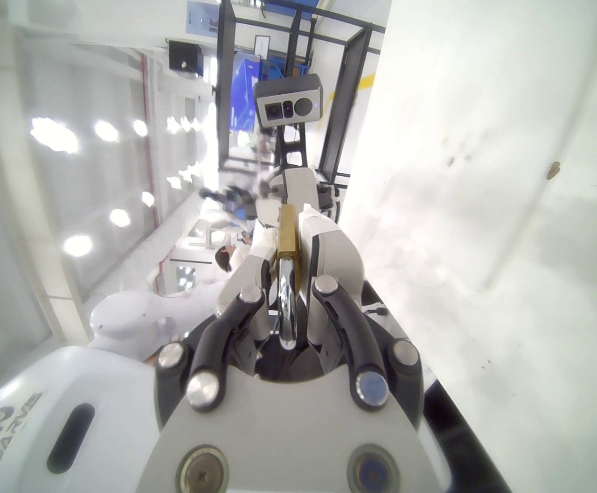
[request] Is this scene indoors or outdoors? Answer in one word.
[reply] Indoors
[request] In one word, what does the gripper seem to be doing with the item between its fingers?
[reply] Holding
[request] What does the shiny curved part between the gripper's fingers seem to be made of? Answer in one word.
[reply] Metal
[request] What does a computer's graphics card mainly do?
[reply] A graphics card mainly processes and renders images for display on a screen.
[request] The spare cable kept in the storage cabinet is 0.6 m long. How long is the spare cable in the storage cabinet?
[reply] The spare cable is 0.6 m long.
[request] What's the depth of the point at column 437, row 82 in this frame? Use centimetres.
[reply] 29.4 cm
